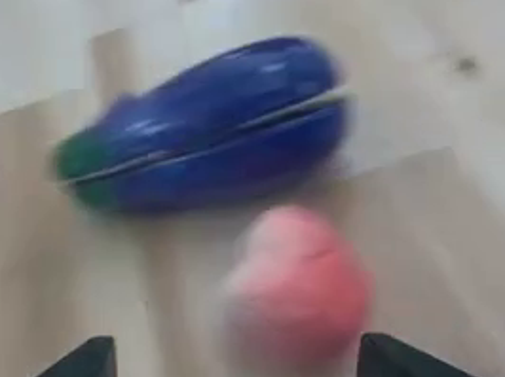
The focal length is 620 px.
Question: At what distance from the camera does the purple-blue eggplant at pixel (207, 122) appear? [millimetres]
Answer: 139 millimetres

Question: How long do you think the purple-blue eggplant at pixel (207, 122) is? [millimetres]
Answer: 67 millimetres

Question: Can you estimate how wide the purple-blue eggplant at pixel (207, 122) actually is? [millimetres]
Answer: 34 millimetres

